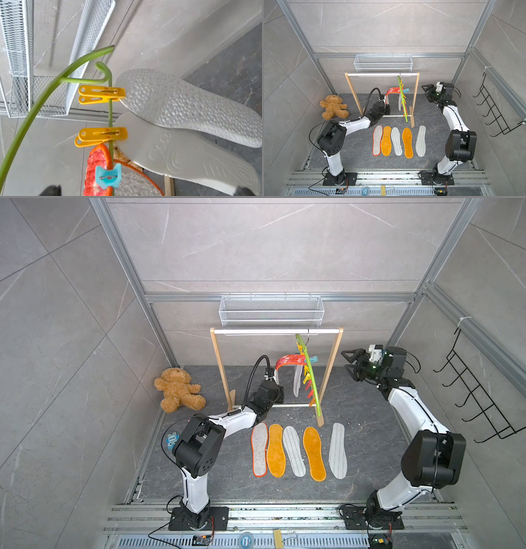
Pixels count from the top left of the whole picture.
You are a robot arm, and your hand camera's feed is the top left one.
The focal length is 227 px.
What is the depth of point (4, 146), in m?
0.80
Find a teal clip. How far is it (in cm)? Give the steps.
Location: (107, 176)
Opposite edges: (95, 178), (121, 174)
Size in pixels = sqrt((121 - 95)^2 + (178 - 174)^2) = 26 px
Actual size ≈ 2.8 cm
Distance = focal length * actual size / size in pixels = 227 * 2.8 / 26 = 24.4 cm
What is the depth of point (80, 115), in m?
0.93
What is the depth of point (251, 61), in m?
0.42
